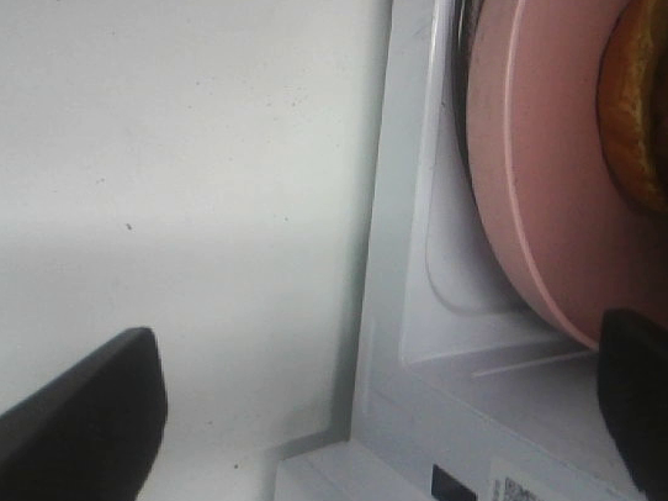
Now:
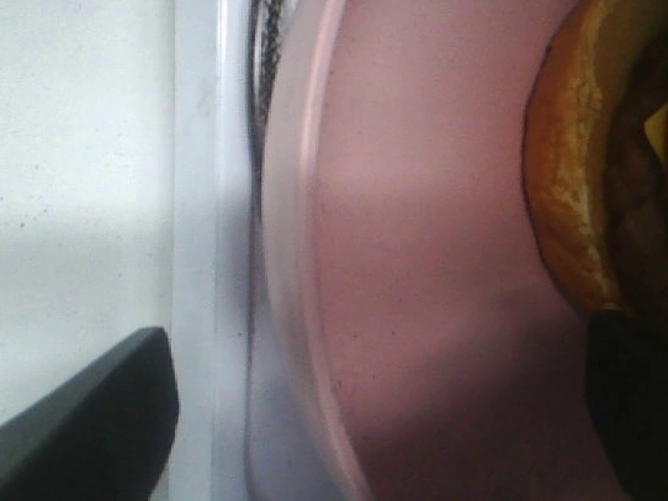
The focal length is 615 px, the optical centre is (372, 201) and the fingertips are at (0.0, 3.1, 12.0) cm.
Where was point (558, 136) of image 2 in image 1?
[625, 69]
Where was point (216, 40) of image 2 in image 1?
out of view
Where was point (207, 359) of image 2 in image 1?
[411, 182]
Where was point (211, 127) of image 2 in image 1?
[425, 47]
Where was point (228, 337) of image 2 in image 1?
[426, 168]
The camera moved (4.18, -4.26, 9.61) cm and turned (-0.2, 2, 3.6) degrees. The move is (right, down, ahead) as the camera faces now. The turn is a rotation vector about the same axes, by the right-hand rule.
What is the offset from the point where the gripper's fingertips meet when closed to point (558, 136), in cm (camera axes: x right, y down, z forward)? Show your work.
Match in image 1: (625, 69)
Lens distortion: small
With the camera's turn undone = (625, 69) rotated by (0.2, -2, -3.6) degrees = (592, 54)
Parallax in y = 54 − 136 = -82 px
Pixels from centre = 54 − 201 = -147 px
Depth = (focal length × move down − pixels from centre × move ahead) / parallax = (615 × (-4.26) − (-147) × 9.61) / (-82) = (-2619.9 − (-1412.67)) / (-82) = -1207.23 / (-82) = 14.7 cm
Right of the camera = (x − centre x) × depth / focal length = (558 − 372) × 14.7 / 615 = 4.4 cm
Down from the camera = (y − centre y) × depth / focal length = (136 − 201) × 14.7 / 615 = -1.6 cm
Offset = (right, down, depth) − fingertips = (4.4, -1.6, 14.7) − (0.0, 3.1, 12.0) = (4.4, -4.7, 2.7) cm
Between the fingers? no
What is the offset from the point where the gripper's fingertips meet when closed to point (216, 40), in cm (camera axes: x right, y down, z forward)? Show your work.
Match in image 1: out of view, so can't triangulate
Depth ≈ 12.4 cm
Right of the camera = (x − centre x) × depth / focal length = (216 − 372) × 12.4 / 615 = -3.1 cm
Down from the camera = (y − centre y) × depth / focal length = (40 − 201) × 12.4 / 615 = -3.2 cm
Offset = (right, down, depth) − fingertips = (-3.1, -3.2, 12.4) − (0.0, 3.1, 12.0) = (-3.1, -6.3, 0.4) cm
Between the fingers? no
